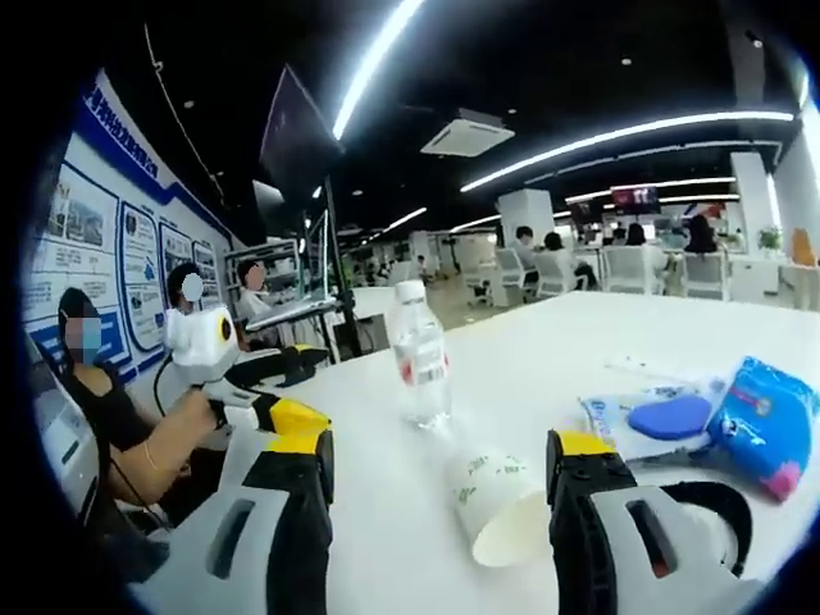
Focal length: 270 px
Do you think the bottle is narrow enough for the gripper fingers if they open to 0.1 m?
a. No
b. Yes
b.
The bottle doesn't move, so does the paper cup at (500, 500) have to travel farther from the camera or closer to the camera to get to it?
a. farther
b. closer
a.
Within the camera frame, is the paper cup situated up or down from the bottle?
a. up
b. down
b.
